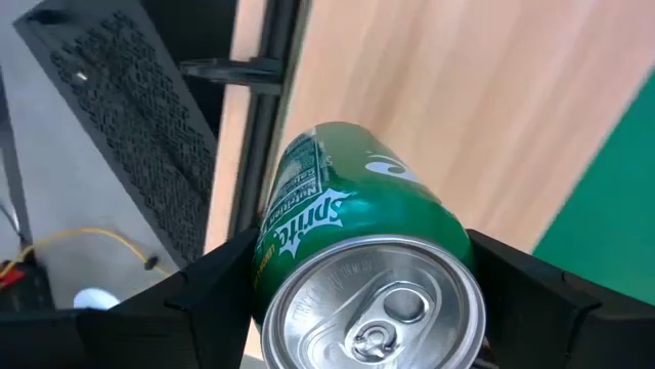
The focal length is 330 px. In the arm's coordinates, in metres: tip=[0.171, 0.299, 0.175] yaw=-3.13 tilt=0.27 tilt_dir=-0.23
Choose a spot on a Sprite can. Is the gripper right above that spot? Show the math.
Sprite can: at (357, 255)
Where the gripper would land: (361, 245)
Error right in the image ≈ 0.004 m
Error up in the image ≈ 0.014 m (measured parallel to the ground, though from here the point appears below the landing spot)
Image right, in the arm's axes = (cos(yaw), sin(yaw)) = (cos(-3.13), sin(-3.13)) = (-1.000, -0.012)
Image up, in the arm's axes = (-sin(yaw), cos(yaw)) = (0.012, -1.000)
Move = error right × image right + error up × image up = 0.004 × (-1.000, -0.012) + 0.014 × (0.012, -1.000) = (-0.004, -0.014) m
Target = tip + move = (0.171, 0.299) + (-0.004, -0.014) = (0.167, 0.285) m
Length of the move = √((-0.004)² + (-0.014)²) = 0.015 m
Lined up (within 0.02 m)? 0.015 < 0.02, so yes
